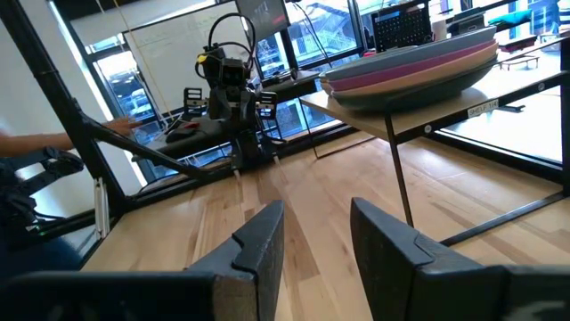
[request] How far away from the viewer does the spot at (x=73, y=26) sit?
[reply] 225 cm
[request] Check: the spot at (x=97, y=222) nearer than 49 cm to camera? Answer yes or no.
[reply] No
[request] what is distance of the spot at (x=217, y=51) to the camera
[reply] 60 cm
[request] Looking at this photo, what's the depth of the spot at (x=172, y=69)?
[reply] 178 cm
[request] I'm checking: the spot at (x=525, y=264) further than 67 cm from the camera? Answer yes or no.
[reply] No
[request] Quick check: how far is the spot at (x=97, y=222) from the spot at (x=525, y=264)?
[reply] 76 cm
